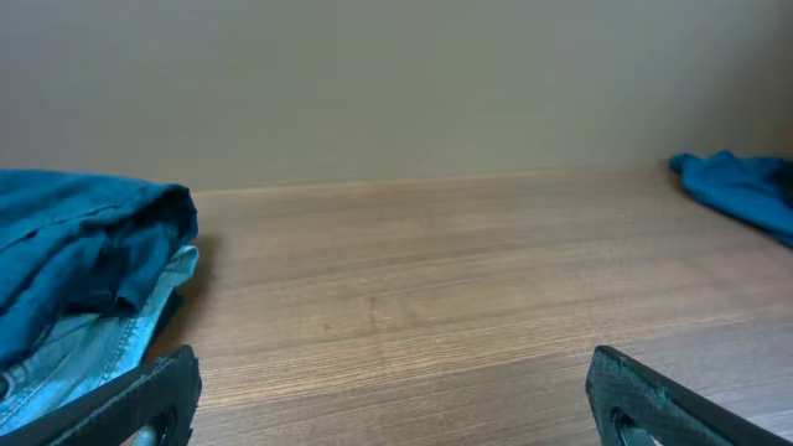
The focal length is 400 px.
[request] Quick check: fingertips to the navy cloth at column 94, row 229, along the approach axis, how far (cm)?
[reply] 19.6 cm
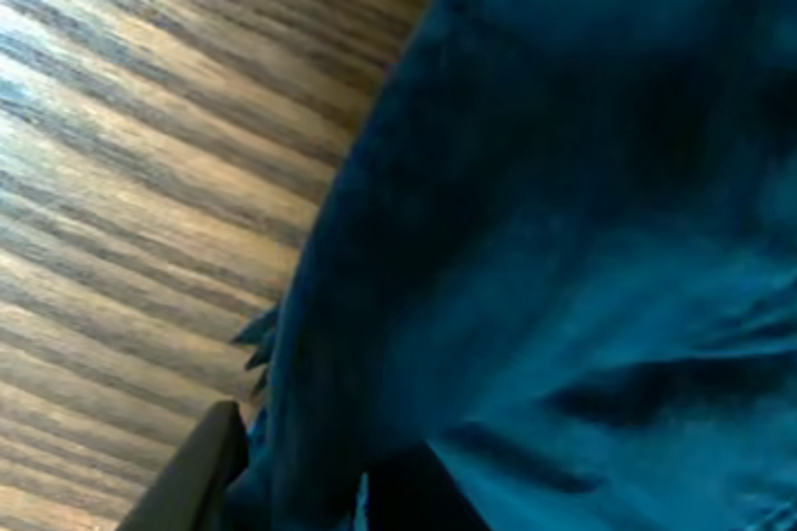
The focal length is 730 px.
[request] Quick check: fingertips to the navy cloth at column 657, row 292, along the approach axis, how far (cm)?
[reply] 0.9 cm
